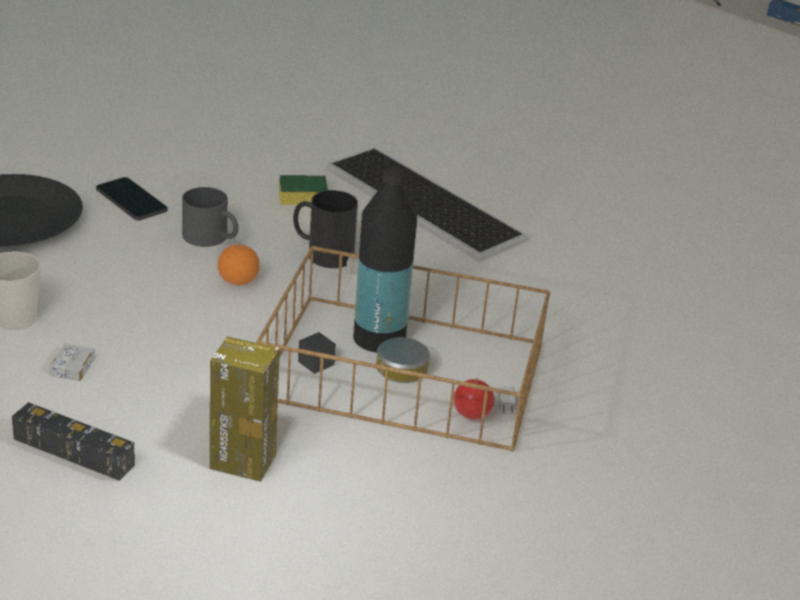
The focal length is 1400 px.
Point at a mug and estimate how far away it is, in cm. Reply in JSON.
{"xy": [330, 226], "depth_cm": 244.4}
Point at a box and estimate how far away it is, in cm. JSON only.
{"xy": [72, 362], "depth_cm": 216.5}
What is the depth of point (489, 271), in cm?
252.3
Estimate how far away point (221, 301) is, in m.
2.375
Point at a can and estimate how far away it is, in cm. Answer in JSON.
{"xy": [403, 358], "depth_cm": 221.6}
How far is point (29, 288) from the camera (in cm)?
222.1
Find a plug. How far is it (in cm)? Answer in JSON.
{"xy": [507, 400], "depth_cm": 217.3}
